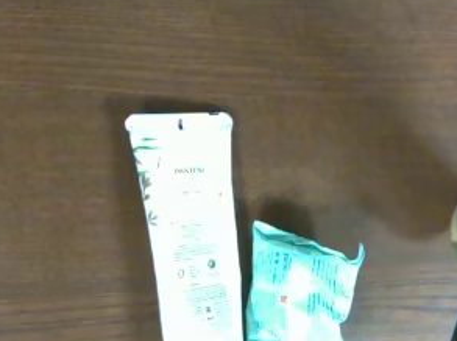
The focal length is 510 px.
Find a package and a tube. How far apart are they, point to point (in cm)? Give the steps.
Package: at (303, 273), depth ~ 32.9 cm
Tube: at (181, 140), depth ~ 34.0 cm
Offset across the image ~ 11.7 cm
Depth offset = 34.0 - 32.9 = 1.1 cm
Total distance = sqrt(offset across the image**2 + depth offset**2) = sqrt(11.7**2 + 1.1**2) = 11.8 cm
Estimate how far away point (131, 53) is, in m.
0.358
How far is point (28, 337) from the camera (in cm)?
34.3
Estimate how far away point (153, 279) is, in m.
0.355
